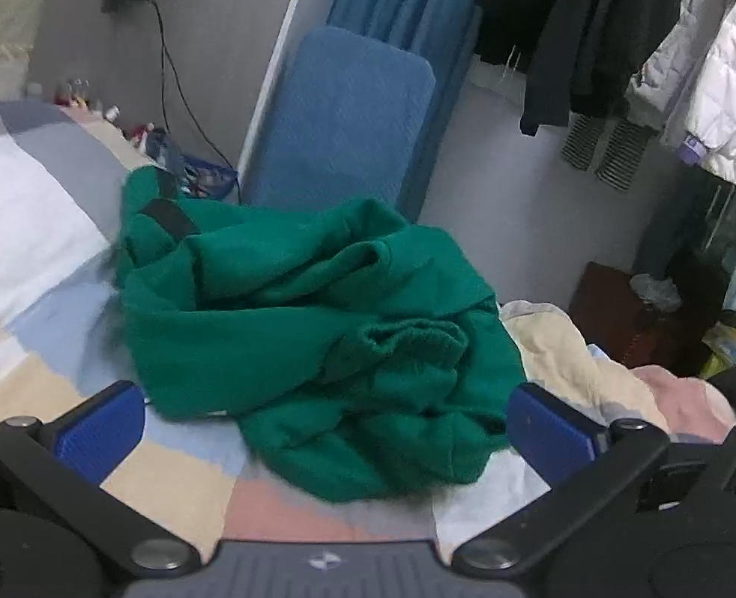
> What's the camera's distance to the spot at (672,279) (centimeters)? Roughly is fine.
approximately 213 centimeters
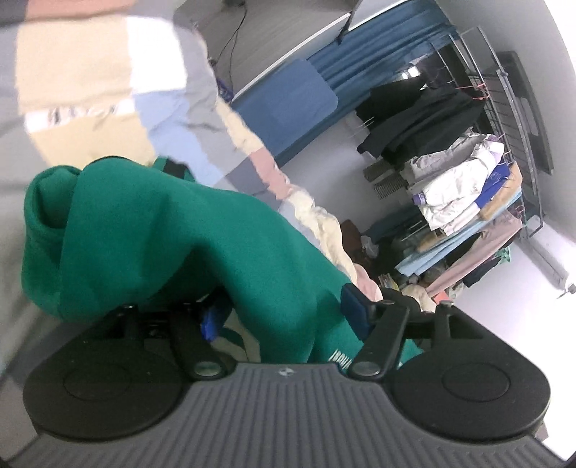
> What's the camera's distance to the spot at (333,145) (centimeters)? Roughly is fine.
approximately 242 centimeters
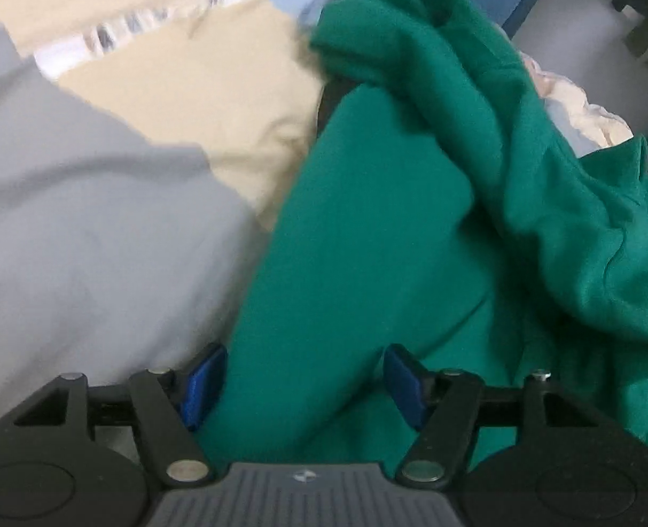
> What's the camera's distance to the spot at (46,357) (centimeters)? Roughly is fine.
approximately 12 centimeters
